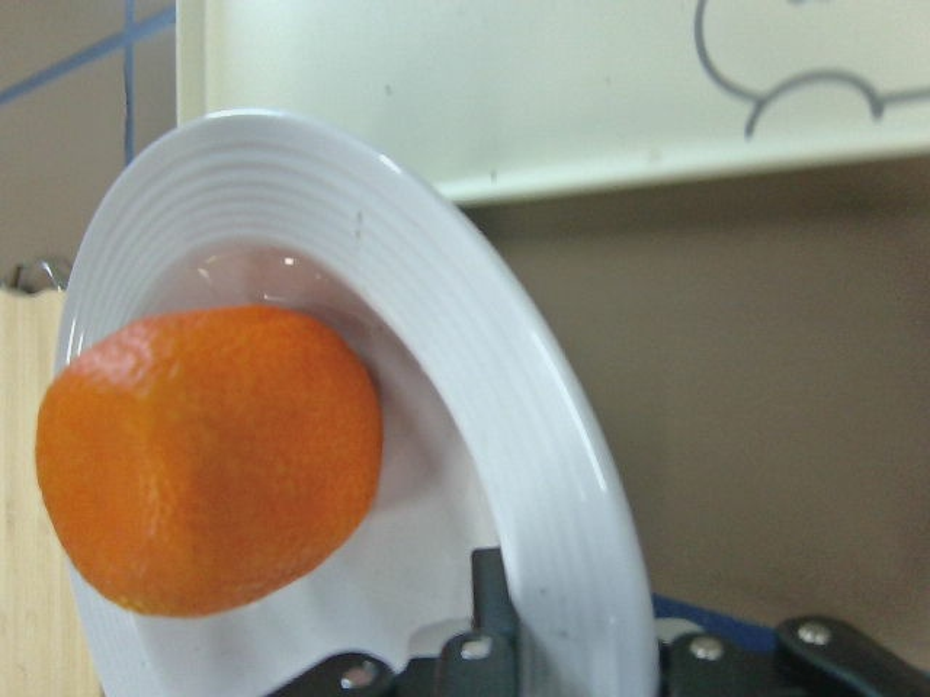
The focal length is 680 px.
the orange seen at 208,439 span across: 8.1 cm.
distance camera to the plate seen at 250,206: 15.6 cm.
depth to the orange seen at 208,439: 14.9 cm.
